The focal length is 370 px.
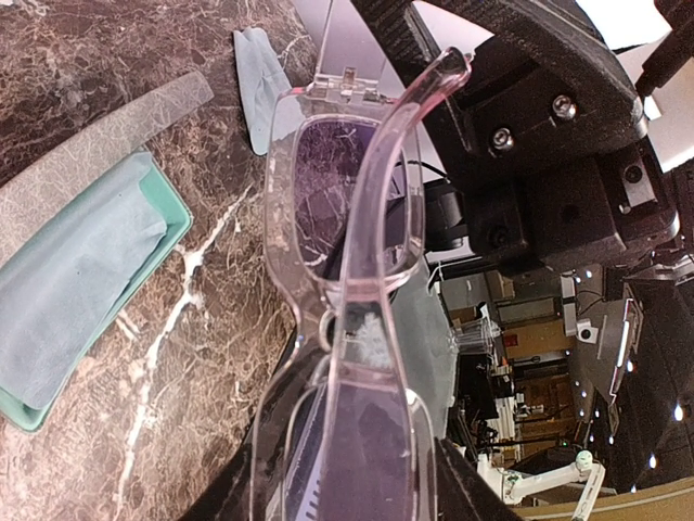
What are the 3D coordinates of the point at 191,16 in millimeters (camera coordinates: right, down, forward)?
(-132, -221, 268)

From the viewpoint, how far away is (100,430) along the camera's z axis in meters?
0.15

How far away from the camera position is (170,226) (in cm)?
21.7

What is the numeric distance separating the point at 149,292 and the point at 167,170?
0.277ft

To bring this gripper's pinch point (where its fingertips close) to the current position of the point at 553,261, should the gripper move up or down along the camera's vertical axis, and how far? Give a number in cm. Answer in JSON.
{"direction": "up", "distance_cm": 5.4}

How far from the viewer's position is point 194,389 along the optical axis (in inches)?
8.46

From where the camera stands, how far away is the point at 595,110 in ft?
0.24

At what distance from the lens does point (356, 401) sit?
8.2 cm

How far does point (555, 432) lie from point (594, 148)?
5001 mm

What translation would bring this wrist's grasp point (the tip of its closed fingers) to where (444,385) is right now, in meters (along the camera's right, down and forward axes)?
(0.219, 0.203, 0.633)

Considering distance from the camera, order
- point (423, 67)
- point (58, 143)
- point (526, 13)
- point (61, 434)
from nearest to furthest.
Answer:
1. point (526, 13)
2. point (423, 67)
3. point (61, 434)
4. point (58, 143)

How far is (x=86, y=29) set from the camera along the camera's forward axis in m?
0.17

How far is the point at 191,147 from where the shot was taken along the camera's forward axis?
25.3cm

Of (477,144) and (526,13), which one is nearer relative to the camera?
(526,13)

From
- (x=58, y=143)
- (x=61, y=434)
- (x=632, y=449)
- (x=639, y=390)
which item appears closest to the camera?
(x=61, y=434)

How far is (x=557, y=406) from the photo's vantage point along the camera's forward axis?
3.84 m

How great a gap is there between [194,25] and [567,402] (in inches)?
197.12

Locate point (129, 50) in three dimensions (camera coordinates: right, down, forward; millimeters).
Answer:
(-148, -150, 206)

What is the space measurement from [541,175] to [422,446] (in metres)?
0.09

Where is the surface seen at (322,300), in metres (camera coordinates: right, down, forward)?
(-0.004, 0.010, 0.093)

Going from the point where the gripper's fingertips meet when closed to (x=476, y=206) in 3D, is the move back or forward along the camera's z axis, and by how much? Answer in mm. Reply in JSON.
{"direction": "forward", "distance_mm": 22}

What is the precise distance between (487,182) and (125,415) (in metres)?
0.20

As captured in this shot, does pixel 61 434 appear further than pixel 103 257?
No

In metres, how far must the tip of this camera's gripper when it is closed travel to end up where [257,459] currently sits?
0.03

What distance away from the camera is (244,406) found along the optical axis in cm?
25.0

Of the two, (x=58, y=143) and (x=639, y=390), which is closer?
(x=58, y=143)

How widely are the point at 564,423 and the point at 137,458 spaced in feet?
16.34
